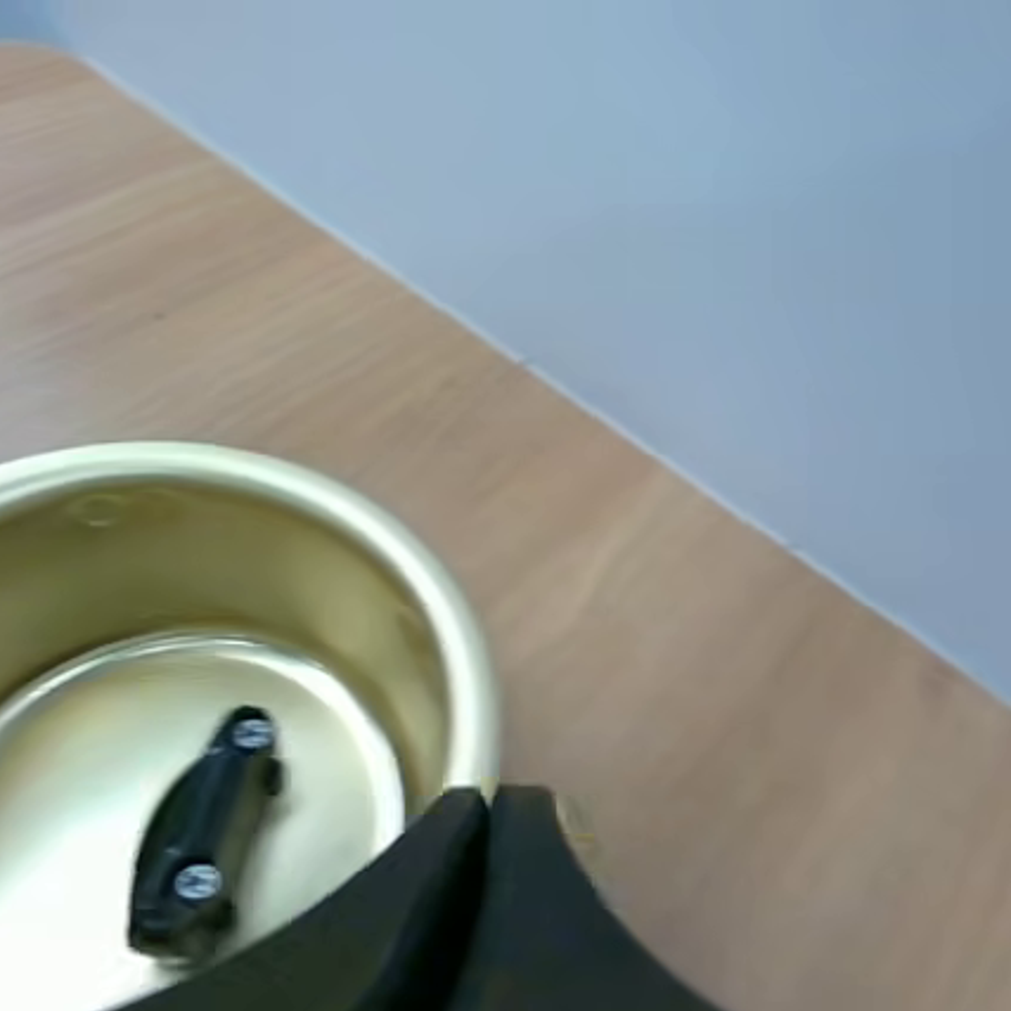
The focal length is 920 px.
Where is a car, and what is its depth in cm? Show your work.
Location: (209, 829)
Endpoints: (160, 955), (249, 707)
Size in the image = √((249 - 160)² + (955 - 707)²) = 263 px
Actual size ≈ 6.8 cm
Distance = focal length × actual size / size in the image = 920 × 6.8 / 263 = 23.8 cm
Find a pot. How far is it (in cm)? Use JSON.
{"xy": [429, 623], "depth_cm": 22.1}
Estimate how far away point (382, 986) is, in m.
0.07
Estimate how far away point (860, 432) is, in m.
0.30
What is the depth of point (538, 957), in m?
0.07
